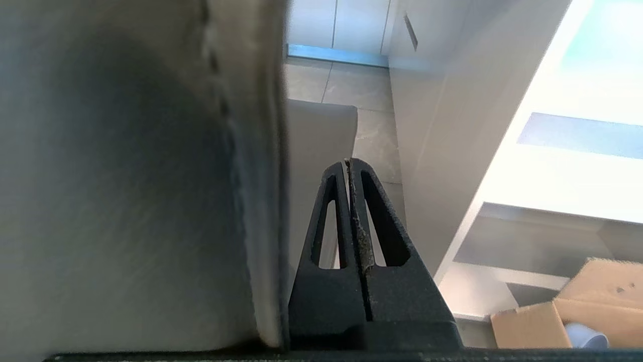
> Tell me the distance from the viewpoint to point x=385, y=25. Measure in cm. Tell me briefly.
189.5 cm from the camera.
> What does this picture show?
A black gripper is next to a grey padded surface with a stitched seam, with white shelves and an open cardboard box on the right and a tiled floor behind.
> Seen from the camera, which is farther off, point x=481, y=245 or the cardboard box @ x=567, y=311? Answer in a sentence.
My answer is point x=481, y=245.
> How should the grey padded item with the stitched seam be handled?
Gently, without scratching its surface
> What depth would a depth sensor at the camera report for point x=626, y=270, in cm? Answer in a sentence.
The depth is 54.4 cm.
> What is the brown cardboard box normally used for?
Storing or carrying things
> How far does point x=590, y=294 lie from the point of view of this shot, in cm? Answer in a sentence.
It's roughly 58.7 cm from the lens.
